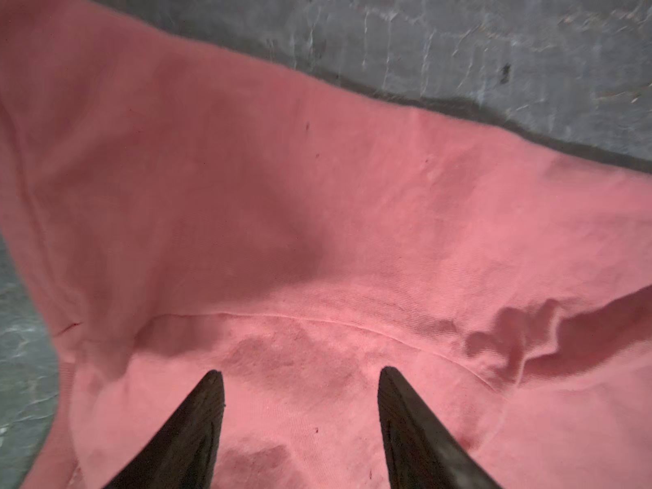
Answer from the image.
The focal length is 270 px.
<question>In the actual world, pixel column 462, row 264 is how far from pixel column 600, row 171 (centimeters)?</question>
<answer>10 cm</answer>
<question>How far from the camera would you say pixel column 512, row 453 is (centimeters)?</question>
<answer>19 cm</answer>
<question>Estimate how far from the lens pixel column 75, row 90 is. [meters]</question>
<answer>0.09 m</answer>
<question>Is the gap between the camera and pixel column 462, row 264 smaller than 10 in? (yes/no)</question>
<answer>yes</answer>
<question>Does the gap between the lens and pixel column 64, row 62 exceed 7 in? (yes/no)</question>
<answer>no</answer>
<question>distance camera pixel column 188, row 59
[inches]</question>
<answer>4 in</answer>
